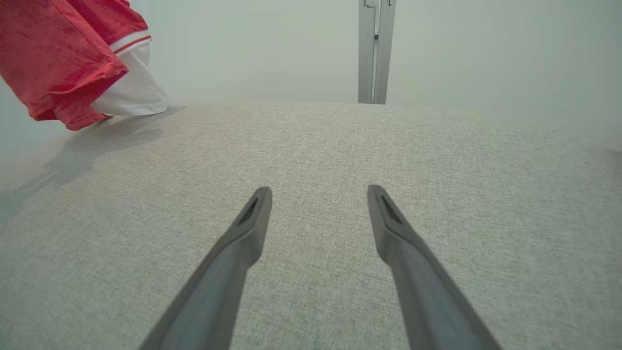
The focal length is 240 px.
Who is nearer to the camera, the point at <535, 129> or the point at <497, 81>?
the point at <535, 129>
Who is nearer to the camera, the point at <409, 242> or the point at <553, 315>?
the point at <409, 242>
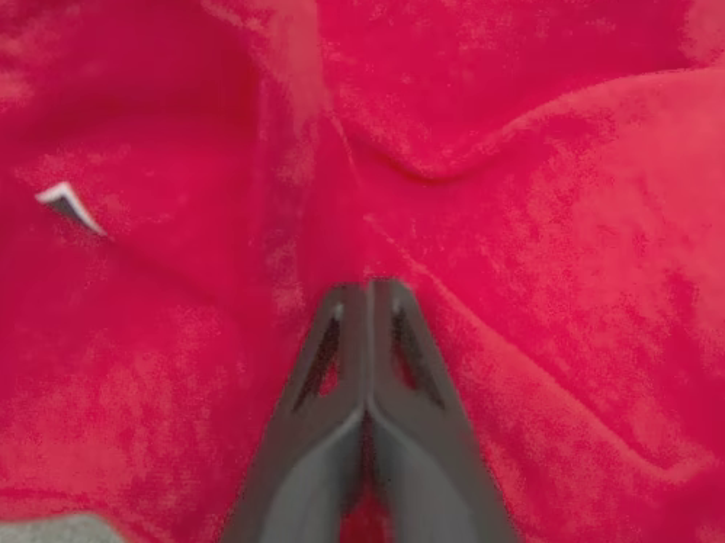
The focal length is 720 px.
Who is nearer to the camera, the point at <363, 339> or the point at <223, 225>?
the point at <363, 339>
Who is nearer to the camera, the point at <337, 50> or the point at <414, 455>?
the point at <414, 455>
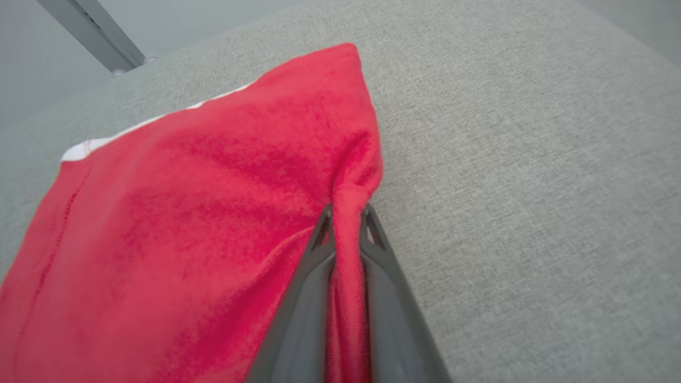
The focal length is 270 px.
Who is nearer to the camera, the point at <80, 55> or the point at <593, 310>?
the point at <593, 310>
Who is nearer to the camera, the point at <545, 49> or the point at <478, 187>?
the point at <478, 187>
